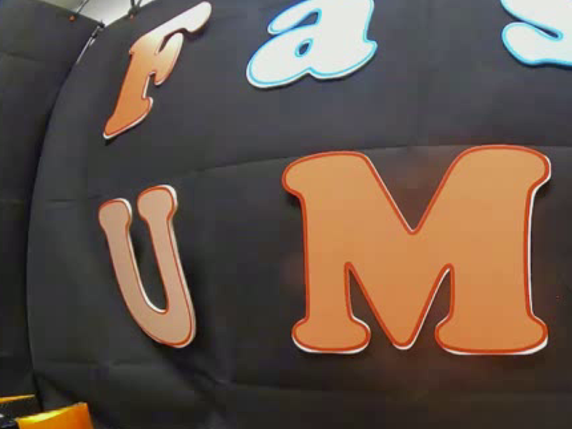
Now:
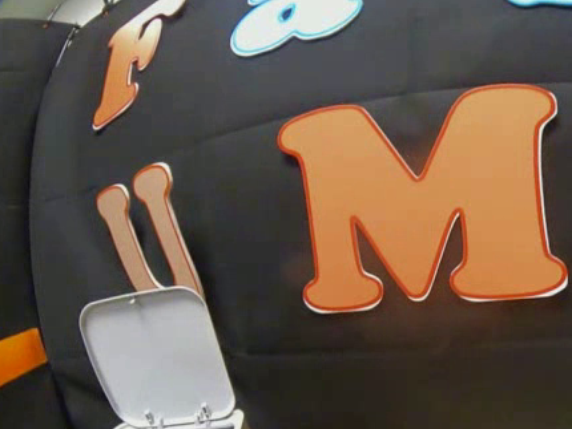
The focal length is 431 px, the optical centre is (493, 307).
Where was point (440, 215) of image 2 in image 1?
[431, 269]
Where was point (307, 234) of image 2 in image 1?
[302, 275]
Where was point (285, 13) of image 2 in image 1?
[302, 48]
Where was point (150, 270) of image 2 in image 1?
[145, 289]
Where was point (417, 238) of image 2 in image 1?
[406, 289]
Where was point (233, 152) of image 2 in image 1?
[238, 179]
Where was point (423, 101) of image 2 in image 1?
[425, 154]
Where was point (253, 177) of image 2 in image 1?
[255, 207]
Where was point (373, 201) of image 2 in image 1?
[368, 249]
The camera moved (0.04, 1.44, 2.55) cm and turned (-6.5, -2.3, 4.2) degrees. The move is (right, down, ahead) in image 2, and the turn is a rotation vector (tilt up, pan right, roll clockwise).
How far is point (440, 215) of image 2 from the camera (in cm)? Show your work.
In image 1: (431, 269)
Lens distortion: too large to triangulate
Depth ≈ 53.5 cm
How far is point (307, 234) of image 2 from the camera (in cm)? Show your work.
In image 1: (302, 275)
Lens distortion: too large to triangulate
Depth ≈ 55.8 cm
